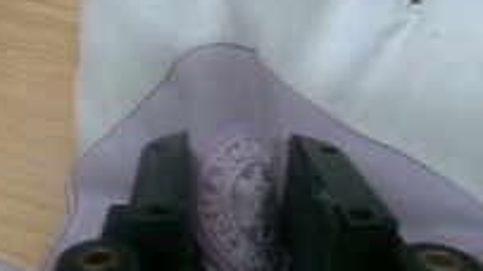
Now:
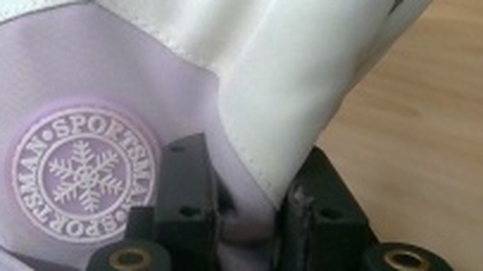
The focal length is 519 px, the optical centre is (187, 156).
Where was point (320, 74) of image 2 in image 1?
moved
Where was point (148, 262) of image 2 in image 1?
on the gripper
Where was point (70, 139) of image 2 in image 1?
moved
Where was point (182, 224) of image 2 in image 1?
on the gripper
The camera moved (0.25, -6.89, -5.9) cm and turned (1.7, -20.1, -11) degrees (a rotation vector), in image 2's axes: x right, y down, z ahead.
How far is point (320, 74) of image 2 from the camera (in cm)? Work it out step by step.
Same point in image 1: it moved, so can't triangulate
Estimated depth ≈ 8.9 cm
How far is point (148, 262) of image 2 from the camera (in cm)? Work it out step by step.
Same point in image 1: it moves with the camera, so can't triangulate
Estimated depth ≈ 6.9 cm
